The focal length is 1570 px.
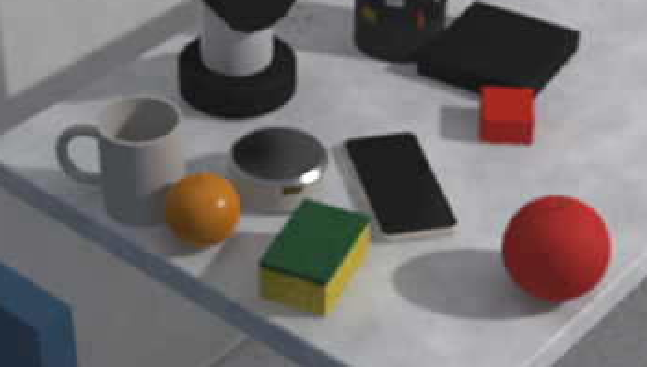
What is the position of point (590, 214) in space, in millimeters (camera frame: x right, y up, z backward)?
(202, -24, -1189)

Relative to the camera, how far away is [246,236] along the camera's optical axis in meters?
1.28

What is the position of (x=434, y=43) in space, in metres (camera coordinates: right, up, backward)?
(0.104, 0.131, -1.476)

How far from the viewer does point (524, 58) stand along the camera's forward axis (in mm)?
1458

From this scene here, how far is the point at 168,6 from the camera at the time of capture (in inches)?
75.64

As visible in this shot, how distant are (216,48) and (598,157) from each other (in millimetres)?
349

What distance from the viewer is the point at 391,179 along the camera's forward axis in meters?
1.33

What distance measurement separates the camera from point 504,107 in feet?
4.54

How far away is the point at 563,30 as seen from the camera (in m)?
1.50

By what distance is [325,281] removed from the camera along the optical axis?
1.18 m

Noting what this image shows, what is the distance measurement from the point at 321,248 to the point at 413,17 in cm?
33.6

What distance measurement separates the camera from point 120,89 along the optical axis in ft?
4.75

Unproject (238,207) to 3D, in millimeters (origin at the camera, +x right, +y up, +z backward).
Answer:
(-68, -19, -1252)

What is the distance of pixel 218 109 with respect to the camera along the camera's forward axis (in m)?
1.40
